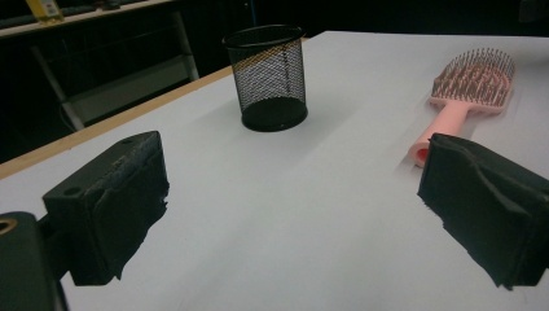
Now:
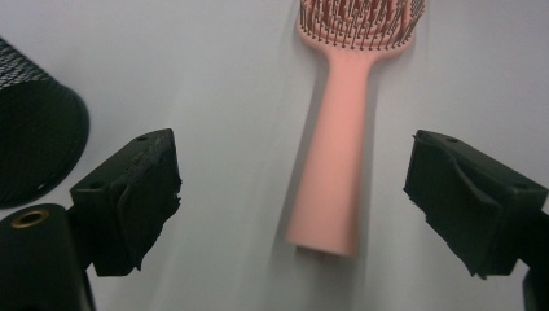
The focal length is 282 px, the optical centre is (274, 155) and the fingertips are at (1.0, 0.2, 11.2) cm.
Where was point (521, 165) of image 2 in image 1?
out of view
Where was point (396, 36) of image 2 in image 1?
[489, 99]
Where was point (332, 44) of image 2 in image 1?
[448, 101]
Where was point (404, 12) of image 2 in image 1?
[496, 88]
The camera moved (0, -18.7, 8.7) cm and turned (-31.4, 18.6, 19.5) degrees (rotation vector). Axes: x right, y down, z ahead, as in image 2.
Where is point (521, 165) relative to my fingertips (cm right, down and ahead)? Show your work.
Match in image 1: out of view, so can't triangulate
Depth ≈ 14.5 cm
Right of the camera = (x - centre x) × depth / focal length = (521 - 274) × 14.5 / 282 = 12.7 cm
Down from the camera = (y - centre y) × depth / focal length = (165 - 155) × 14.5 / 282 = 0.5 cm
Offset = (right, down, depth) - fingertips = (12.7, 0.5, 14.5) - (1.0, 0.2, 11.2) = (11.7, 0.3, 3.3) cm
If I closed now, would that point be between the fingertips? no
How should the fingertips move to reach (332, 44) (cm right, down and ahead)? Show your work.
Match in image 1: (448, 101)
Lens distortion: small
Without the rotation = (448, 101) rotated by (31.4, -18.6, -19.5) degrees = (316, -133)
Shift in y = -133 - 44 = -177 px
Pixels from centre = -133 - 155 = -288 px
Depth = (focal length × move down - pixels from centre × move ahead) / shift = (282 × (-18.7) - (-288) × 8.7) / (-177) = (-5273.4 - (-2505.6)) / (-177) = -2767.8 / (-177) = 15.6 cm
Right of the camera = (x - centre x) × depth / focal length = (332 - 274) × 15.6 / 282 = 3.2 cm
Down from the camera = (y - centre y) × depth / focal length = (44 - 155) × 15.6 / 282 = -6.1 cm
Offset = (right, down, depth) - fingertips = (3.2, -6.1, 15.6) - (1.0, 0.2, 11.2) = (2.2, -6.3, 4.4) cm
If I closed now, would that point be between the fingertips? no
